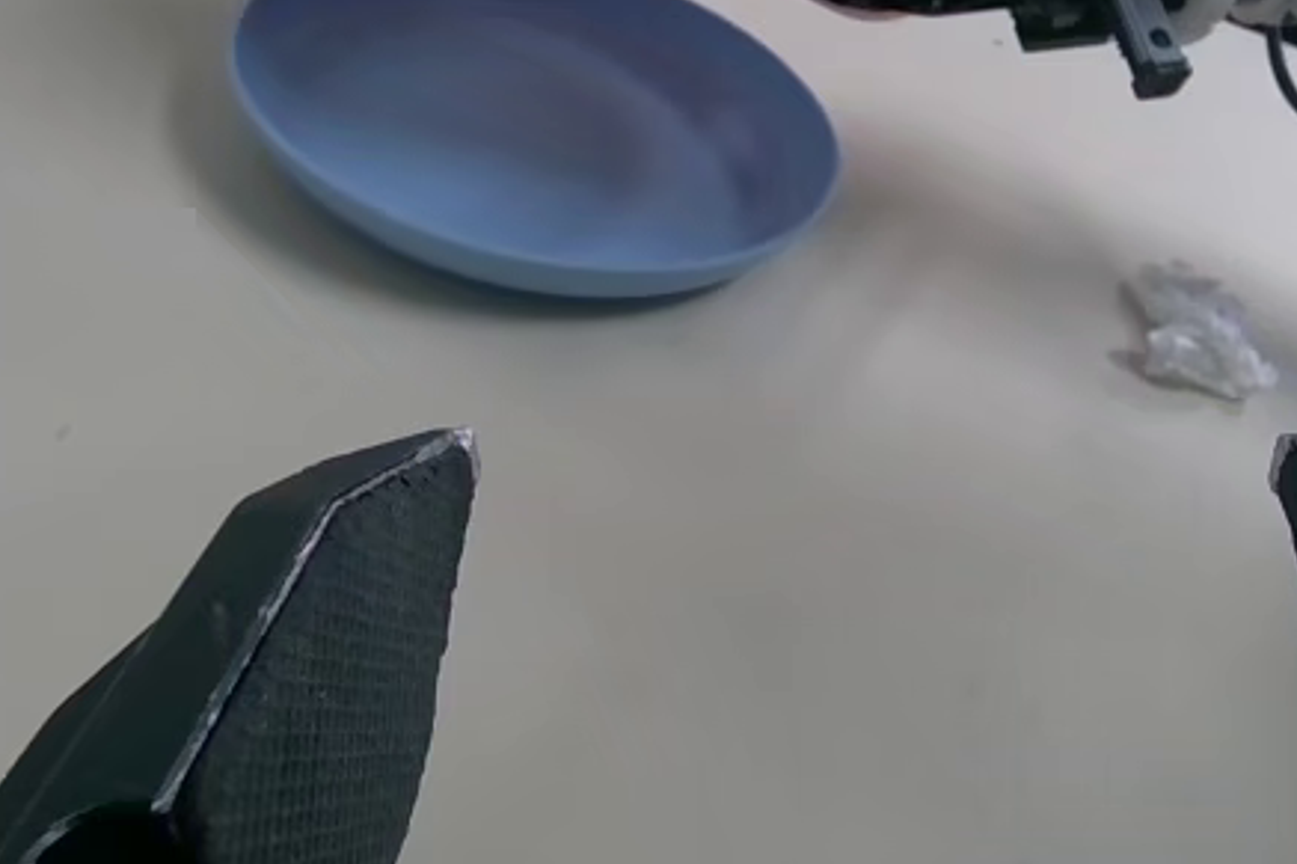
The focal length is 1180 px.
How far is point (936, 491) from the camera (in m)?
0.317
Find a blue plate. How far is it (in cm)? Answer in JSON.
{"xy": [529, 111], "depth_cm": 39.4}
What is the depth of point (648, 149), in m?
0.398
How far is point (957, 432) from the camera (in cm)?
33.8
